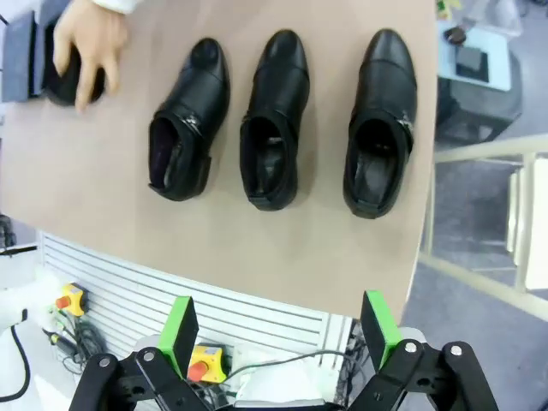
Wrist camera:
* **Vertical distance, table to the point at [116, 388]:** 397 mm
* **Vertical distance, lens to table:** 457 mm
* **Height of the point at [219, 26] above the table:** 0 mm
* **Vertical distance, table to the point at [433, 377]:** 366 mm
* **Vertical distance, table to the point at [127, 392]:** 394 mm
